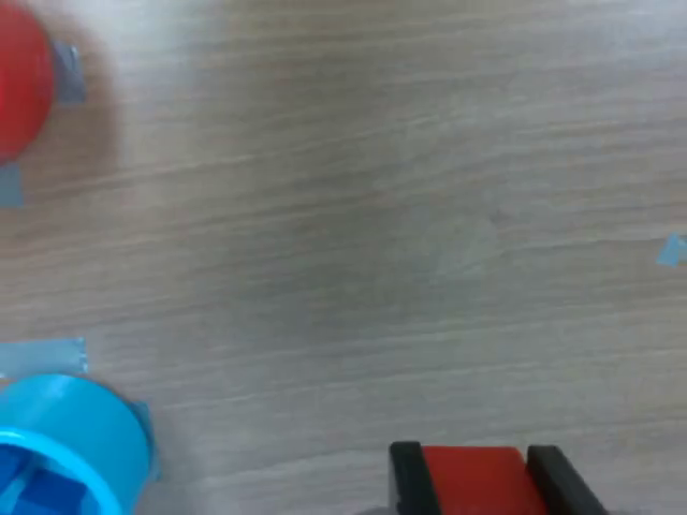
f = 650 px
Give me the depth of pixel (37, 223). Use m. 0.30 m
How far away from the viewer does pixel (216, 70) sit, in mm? 288 mm
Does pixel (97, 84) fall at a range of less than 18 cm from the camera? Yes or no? no
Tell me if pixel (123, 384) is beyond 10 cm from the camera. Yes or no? yes
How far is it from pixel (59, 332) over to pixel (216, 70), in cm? 14 cm
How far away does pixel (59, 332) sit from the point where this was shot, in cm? 31 cm
